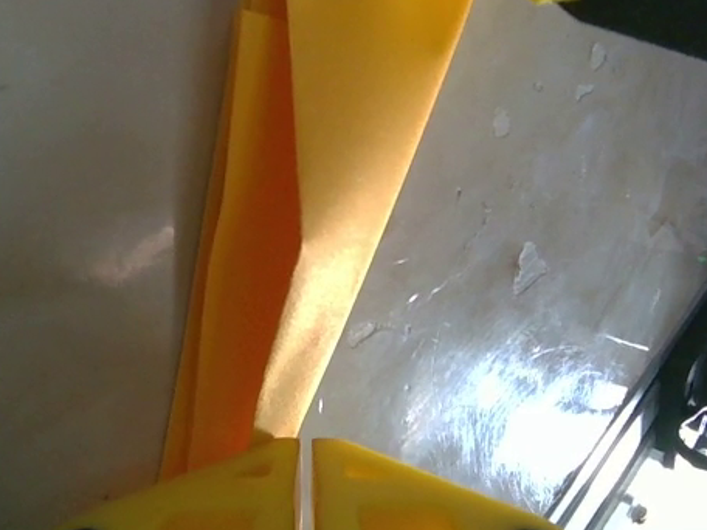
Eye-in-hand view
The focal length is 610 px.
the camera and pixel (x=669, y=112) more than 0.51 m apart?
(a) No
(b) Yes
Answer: a
